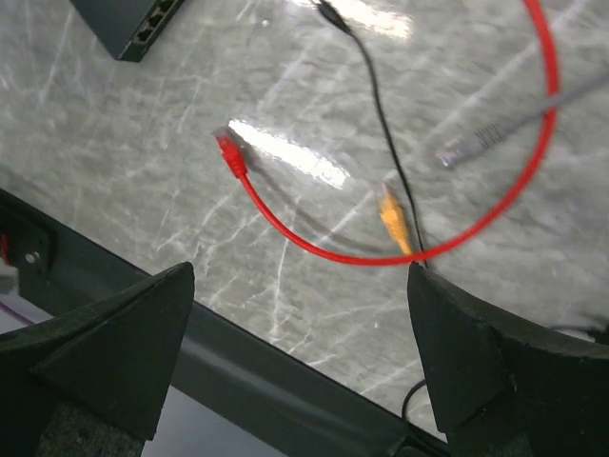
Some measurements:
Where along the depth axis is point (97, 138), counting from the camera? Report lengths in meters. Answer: Maybe 0.346 m.
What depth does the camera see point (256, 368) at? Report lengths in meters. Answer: About 0.364 m from the camera.
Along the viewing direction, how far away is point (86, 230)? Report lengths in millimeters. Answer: Looks like 388 mm.
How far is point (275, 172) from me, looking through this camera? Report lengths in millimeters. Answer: Approximately 296 mm.
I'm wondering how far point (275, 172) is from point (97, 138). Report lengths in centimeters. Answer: approx 18.2 cm
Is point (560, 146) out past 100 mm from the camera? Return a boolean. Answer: True
